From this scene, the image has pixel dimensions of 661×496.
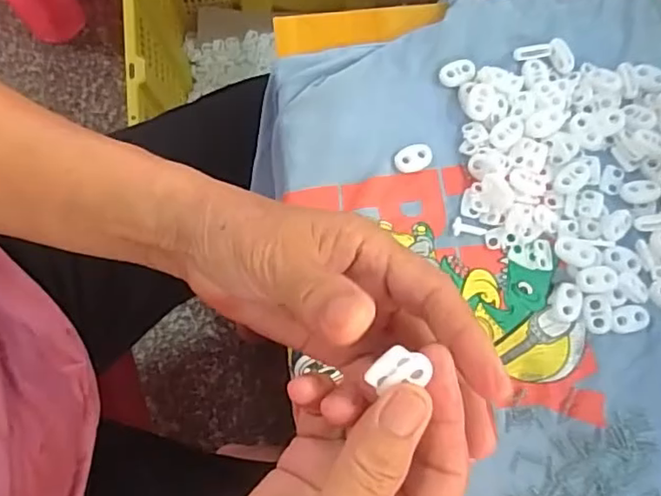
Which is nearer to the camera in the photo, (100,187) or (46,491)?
(100,187)

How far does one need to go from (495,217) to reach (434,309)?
5.35 inches

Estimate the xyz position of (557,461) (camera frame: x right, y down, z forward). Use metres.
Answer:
(0.124, 0.118, 0.330)

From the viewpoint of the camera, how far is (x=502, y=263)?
0.35 metres

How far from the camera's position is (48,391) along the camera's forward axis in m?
0.38

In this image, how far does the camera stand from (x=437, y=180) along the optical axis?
14.26 inches

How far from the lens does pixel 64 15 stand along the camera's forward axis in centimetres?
89.3

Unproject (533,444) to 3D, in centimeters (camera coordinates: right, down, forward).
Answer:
(11.2, 10.9, 33.2)

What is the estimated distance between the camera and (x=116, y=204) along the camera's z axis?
285mm

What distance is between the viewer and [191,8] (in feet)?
2.97

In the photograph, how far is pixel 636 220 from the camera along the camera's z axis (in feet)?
1.17

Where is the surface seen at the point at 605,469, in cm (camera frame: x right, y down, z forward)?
(15.0, 12.1, 32.9)

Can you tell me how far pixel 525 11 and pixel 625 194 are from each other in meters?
0.13

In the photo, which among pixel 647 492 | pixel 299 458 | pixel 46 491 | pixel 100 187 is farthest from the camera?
pixel 46 491

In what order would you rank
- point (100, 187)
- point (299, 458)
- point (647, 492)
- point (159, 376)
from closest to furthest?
point (299, 458) < point (100, 187) < point (647, 492) < point (159, 376)

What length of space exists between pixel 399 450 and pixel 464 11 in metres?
0.28

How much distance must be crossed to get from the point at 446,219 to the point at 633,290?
112mm

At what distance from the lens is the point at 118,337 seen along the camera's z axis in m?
0.49

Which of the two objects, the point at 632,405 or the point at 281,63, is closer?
the point at 632,405

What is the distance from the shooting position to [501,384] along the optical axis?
8.68 inches

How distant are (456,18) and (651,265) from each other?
0.19 meters

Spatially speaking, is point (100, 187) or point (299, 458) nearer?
point (299, 458)

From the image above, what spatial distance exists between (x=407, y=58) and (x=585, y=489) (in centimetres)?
26.8
